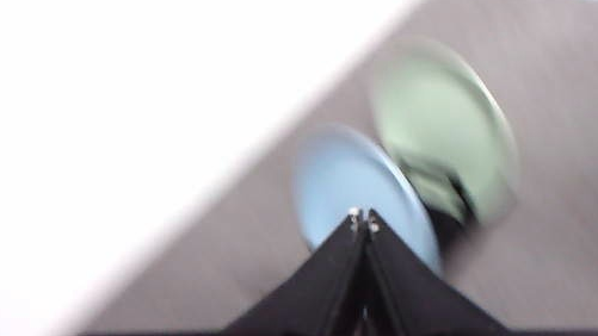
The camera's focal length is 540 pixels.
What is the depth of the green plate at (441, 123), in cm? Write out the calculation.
Real size ≈ 23.6 cm
Edge pixels: (392, 59), (502, 209)
Apparent size = √((502 − 392)² + (209 − 59)²) = 186 px
Depth = focal length × real size ÷ apparent size = 540 × 23.6 ÷ 186 = 68.5 cm
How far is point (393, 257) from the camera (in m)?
0.104
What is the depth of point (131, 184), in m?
0.801
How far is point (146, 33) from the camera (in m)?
0.774
